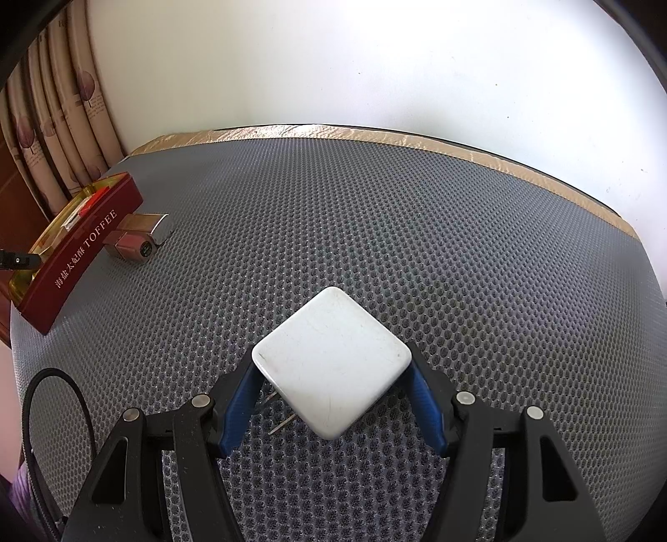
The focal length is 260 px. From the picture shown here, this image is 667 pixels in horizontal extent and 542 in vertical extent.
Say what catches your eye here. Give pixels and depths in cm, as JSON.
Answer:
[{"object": "white square charger", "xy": [334, 359], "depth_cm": 9.2}]

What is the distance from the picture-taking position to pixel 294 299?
0.16 m

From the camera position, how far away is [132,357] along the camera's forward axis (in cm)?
13.4

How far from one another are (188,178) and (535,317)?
0.40 metres

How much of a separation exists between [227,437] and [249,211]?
19.8 cm

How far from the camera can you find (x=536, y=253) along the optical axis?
165mm

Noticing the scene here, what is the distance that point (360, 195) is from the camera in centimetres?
22.0

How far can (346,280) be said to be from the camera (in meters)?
0.16

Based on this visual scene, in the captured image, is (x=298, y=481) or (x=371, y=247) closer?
(x=298, y=481)

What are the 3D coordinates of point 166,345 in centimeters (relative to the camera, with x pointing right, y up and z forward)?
(-10.7, -4.0, 13.9)

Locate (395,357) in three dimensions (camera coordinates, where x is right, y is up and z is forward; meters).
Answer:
(0.025, -0.028, 0.094)

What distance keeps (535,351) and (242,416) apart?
0.16 m

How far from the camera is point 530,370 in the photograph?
11.0 cm

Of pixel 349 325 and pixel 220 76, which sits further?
pixel 220 76

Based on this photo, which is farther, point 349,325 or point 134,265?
point 134,265

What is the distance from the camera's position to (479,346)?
125mm

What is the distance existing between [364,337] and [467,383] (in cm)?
6.8

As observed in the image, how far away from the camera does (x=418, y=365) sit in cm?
9.2
